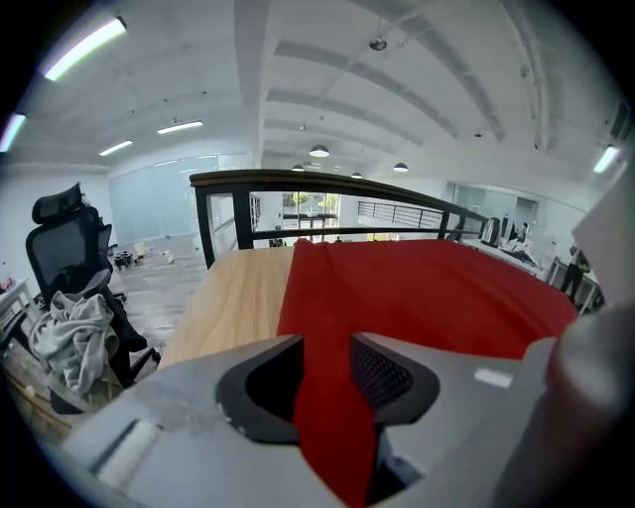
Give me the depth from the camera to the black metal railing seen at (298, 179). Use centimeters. Approximately 51.8 cm.
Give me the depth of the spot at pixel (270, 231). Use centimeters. Approximately 58.3 cm.
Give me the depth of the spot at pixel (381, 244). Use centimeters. Approximately 59.9 cm.
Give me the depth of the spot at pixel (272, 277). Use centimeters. Approximately 31.4 cm.
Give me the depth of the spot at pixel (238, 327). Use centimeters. Approximately 18.4 cm.
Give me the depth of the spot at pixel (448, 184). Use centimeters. Approximately 431.2 cm.
